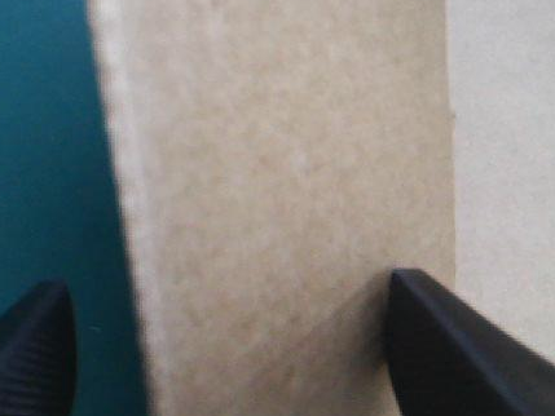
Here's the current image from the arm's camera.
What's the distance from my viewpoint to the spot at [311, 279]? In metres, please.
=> 0.101 m
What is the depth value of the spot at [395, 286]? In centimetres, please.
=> 11.6 cm
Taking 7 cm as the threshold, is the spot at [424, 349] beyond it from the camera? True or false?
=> true
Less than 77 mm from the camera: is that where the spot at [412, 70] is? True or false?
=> false
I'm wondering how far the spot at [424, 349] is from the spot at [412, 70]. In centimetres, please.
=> 6.4 cm
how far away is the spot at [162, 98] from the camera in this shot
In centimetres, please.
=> 6.8 cm
